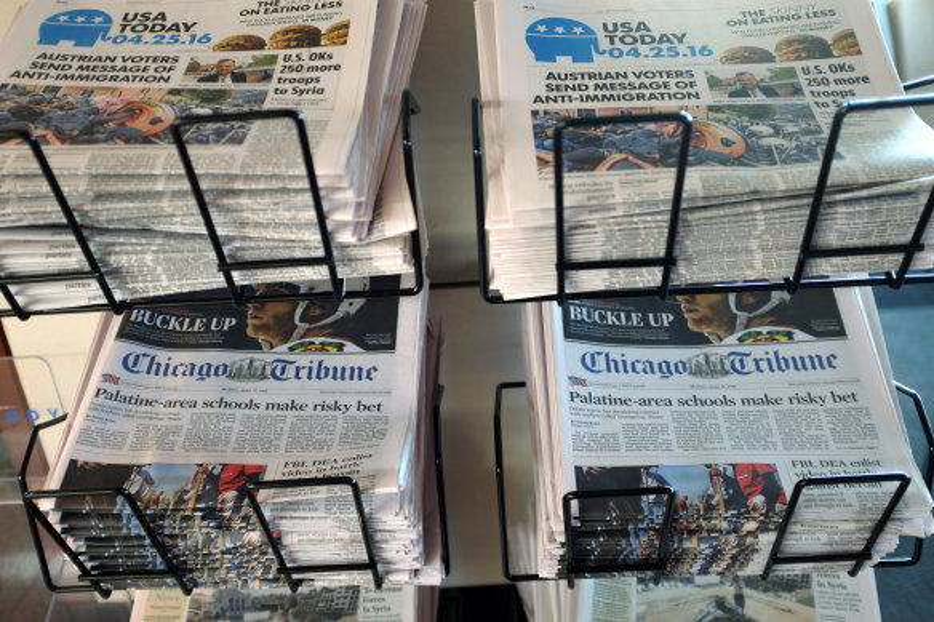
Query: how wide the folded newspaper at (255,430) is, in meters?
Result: 0.293 m
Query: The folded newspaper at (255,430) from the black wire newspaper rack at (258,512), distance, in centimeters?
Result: 8.1 cm
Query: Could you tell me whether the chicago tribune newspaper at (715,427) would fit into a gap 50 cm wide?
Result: Yes
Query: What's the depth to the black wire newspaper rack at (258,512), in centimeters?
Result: 74.2 cm
